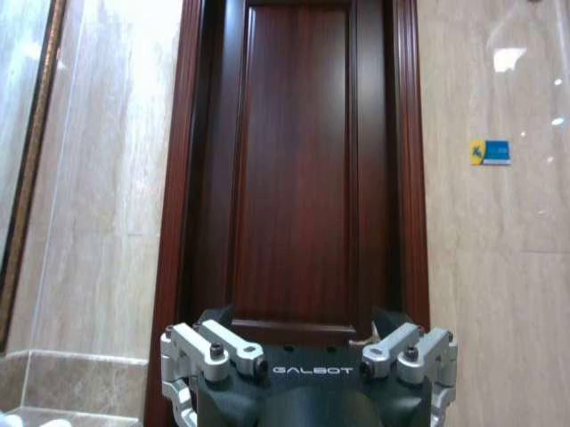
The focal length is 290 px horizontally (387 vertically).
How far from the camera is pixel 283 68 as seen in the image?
1.070m

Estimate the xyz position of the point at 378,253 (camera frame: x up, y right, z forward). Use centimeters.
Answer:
(-9.1, 28.9, 94.3)

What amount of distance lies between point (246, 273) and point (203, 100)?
471 millimetres

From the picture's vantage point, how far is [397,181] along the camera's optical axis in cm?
90.3

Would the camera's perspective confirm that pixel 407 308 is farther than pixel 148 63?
No

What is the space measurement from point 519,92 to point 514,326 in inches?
21.31

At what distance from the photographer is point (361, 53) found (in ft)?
3.459

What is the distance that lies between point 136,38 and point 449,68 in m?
1.052

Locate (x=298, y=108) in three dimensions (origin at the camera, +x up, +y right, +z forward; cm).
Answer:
(29.0, 3.5, 104.2)

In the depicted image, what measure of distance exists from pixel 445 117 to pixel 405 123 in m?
0.129

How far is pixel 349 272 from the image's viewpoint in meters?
0.945

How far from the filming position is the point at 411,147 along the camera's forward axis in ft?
2.886

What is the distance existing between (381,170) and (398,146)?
0.091 m

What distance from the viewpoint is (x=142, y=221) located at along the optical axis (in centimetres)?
91.6

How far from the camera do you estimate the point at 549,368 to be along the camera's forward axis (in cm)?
77.7

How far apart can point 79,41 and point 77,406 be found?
89.4 cm

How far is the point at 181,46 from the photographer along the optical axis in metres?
0.967

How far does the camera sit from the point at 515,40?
93.2 cm

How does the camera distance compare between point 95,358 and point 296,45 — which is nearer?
point 95,358

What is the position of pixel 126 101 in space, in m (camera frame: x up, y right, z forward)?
(0.289, -0.547, 0.976)

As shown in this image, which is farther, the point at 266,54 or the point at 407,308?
the point at 266,54
